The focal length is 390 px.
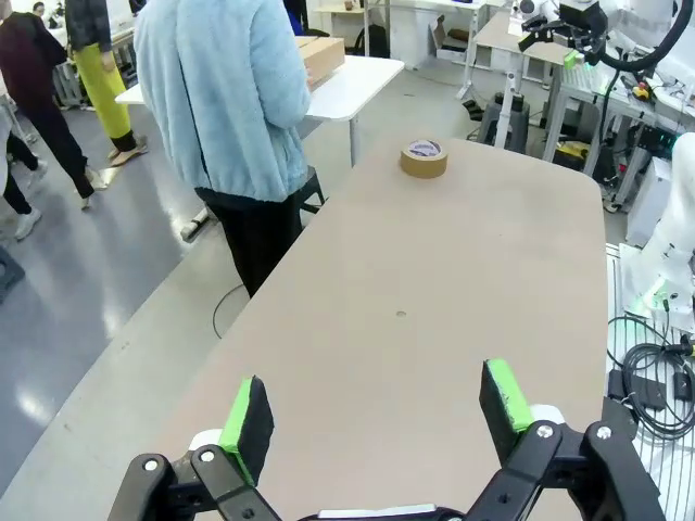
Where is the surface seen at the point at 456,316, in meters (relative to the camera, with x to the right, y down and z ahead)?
(0.177, 0.083, 0.612)

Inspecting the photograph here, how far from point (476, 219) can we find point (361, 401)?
1.462 ft

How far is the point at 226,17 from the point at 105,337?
1.604 metres

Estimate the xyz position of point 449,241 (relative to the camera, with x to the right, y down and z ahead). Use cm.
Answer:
(19.5, -4.5, 72.9)

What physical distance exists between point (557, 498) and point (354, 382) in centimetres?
33.5

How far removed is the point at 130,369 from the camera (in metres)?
1.519

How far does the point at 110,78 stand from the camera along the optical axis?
213.6 cm

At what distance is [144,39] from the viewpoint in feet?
2.233

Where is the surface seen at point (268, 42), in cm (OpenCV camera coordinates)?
(-15.1, -43.3, 67.3)

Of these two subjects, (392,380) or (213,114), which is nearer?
(392,380)

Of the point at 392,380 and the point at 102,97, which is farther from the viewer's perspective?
the point at 102,97

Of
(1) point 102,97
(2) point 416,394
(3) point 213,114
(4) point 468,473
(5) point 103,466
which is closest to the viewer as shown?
(4) point 468,473

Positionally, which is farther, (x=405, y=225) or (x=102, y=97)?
(x=102, y=97)

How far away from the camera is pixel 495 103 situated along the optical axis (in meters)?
2.288

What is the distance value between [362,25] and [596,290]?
12.706ft

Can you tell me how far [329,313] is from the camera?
630 mm

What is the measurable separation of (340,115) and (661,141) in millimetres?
1971

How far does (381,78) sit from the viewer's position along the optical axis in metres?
1.323

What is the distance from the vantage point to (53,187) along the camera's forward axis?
263.1 centimetres

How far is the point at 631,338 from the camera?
710 millimetres

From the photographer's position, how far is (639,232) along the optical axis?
1.825m

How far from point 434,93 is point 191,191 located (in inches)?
92.40

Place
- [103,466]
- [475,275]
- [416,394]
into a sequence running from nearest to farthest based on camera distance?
[416,394], [475,275], [103,466]
